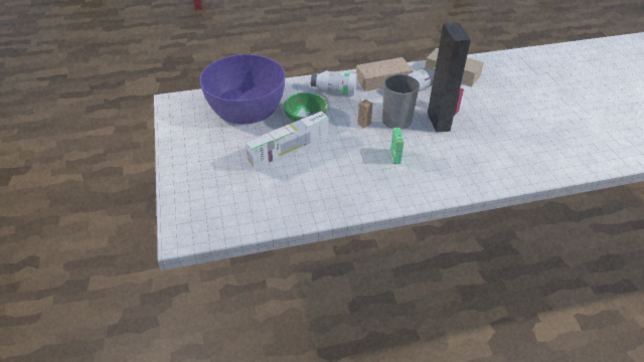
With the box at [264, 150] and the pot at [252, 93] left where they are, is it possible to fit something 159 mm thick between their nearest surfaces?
No

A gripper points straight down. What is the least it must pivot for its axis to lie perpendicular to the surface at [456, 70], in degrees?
90

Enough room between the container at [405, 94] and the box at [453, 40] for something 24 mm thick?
Yes

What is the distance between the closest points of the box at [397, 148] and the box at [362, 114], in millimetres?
87

